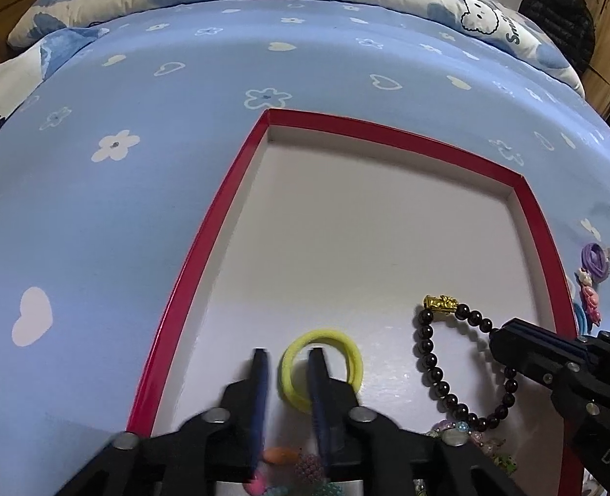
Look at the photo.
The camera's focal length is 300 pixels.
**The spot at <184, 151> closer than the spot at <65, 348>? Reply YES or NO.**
NO.

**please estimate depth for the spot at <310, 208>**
177 mm, roughly.

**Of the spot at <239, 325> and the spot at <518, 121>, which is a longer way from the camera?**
The spot at <518, 121> is more distant.

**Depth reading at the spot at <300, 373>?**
Around 122 mm.

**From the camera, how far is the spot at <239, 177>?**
Maybe 166 mm.

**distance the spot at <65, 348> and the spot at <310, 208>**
Straight line: 160 mm.

